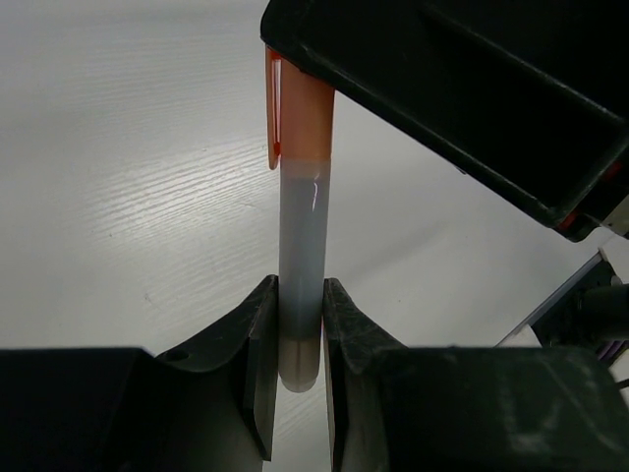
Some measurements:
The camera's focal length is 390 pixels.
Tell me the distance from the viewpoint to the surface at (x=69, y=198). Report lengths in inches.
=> 10.1 in.
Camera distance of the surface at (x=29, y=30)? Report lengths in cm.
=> 27.1 cm.
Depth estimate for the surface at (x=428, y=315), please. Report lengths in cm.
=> 36.6 cm.
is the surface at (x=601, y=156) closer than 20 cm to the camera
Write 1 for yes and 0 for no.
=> 1
